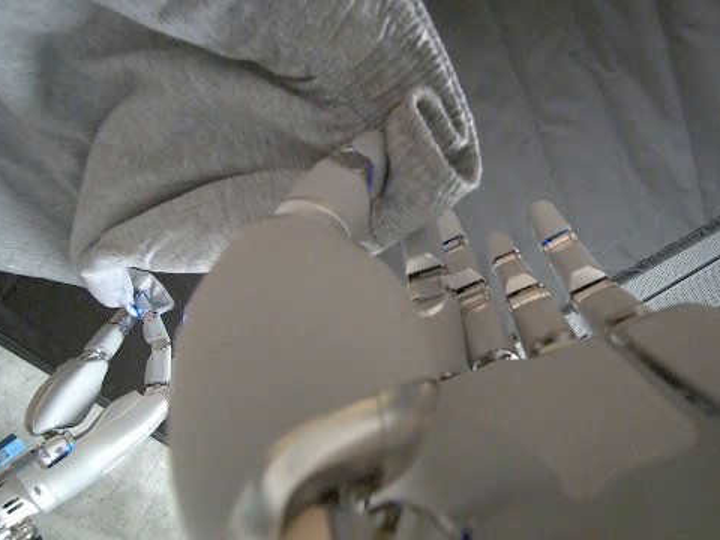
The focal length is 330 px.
Operator: Distance of point column 599, row 252 relative to point column 48, row 444, in millimeters?
Robot: 814
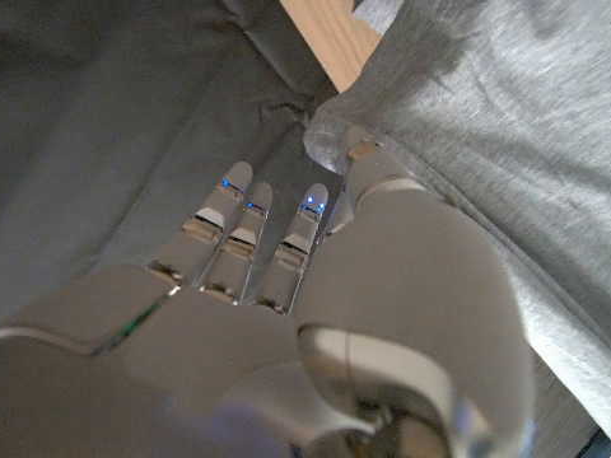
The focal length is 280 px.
Operator: Distance of point column 205, row 191 relative to point column 38, row 224, in millimeters?
Robot: 167
